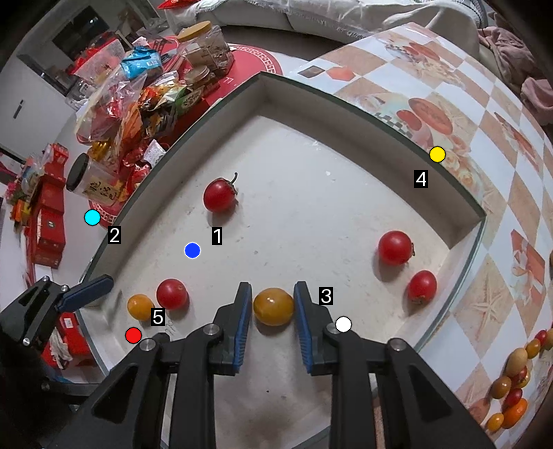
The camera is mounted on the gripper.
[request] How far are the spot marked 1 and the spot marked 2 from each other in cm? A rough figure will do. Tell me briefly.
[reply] Looks like 65 cm.
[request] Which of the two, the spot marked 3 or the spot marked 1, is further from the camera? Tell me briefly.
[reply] My answer is the spot marked 1.
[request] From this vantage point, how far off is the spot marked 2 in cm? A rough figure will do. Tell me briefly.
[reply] Looks like 52 cm.
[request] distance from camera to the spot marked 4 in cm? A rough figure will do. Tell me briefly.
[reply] 13 cm or so.
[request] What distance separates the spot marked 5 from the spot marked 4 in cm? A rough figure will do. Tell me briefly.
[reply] 31 cm or so.
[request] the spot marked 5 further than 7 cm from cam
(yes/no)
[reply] Yes.
